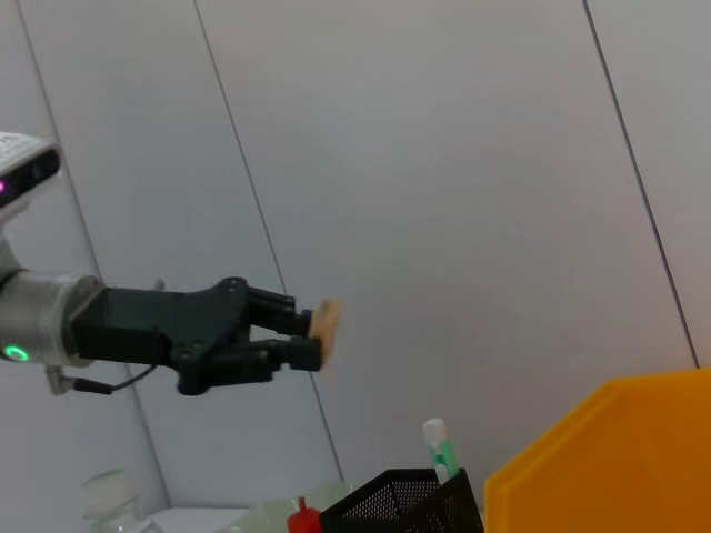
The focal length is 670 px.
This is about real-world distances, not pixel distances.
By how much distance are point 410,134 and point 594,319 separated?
8.94 inches

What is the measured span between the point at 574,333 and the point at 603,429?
11.1 centimetres

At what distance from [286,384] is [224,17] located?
41.8cm

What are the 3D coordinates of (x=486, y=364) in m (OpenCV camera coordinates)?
(0.111, 0.088, 0.607)

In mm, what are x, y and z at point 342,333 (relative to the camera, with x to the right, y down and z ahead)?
(-22, 70, 712)

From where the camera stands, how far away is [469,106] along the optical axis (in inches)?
22.40

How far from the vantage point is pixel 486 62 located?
1.811ft

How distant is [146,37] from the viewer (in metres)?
0.831

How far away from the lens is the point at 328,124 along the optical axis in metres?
0.671

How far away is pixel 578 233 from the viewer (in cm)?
53.1

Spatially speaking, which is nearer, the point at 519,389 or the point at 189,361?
the point at 189,361

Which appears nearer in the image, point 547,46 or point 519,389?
point 547,46

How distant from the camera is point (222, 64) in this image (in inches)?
29.60

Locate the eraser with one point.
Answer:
(326, 321)

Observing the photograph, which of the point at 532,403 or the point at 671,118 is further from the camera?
the point at 532,403

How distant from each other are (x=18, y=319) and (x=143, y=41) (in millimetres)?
550

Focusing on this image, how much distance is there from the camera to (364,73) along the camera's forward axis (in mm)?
631

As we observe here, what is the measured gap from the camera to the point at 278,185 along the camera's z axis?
2.408ft
